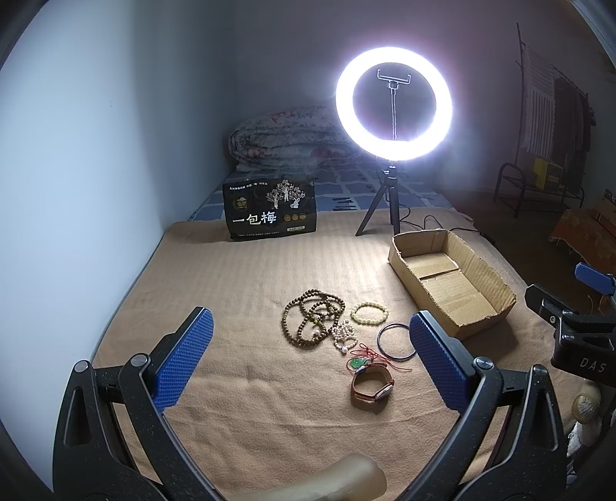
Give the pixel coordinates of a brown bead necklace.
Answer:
(313, 317)

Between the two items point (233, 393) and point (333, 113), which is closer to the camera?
point (233, 393)

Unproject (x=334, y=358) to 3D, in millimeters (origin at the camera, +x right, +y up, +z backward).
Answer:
(39, -173, -322)

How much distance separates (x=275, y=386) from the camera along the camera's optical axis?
0.939 feet

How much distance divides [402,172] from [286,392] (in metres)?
1.179

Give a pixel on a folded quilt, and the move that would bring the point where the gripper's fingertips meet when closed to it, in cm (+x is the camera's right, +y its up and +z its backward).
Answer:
[289,135], offset (-9.9, 59.2, -100.9)

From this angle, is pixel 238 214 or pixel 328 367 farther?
pixel 238 214

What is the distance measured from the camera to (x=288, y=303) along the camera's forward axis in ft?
1.393

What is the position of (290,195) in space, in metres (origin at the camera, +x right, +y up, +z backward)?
(-0.045, 0.119, -0.591)

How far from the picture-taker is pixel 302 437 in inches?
8.72

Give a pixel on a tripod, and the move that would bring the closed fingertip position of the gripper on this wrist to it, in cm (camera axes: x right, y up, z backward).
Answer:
(390, 186), offset (19.5, 16.7, -39.6)

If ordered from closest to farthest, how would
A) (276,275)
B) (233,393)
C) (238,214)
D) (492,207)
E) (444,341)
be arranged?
(444,341) < (233,393) < (276,275) < (238,214) < (492,207)

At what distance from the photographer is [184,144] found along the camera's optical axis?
743mm

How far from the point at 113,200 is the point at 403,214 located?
31.85 inches

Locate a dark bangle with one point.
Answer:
(397, 341)

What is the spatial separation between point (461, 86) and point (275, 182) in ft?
6.021

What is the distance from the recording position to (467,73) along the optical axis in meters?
1.191

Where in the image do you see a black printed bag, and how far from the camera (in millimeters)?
(270, 210), 593 millimeters

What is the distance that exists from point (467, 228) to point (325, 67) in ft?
4.531

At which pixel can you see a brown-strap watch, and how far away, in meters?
[372,385], 0.278 meters

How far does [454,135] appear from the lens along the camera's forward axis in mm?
1516

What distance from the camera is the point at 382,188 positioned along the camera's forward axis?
546 mm

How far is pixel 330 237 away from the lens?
0.612 metres
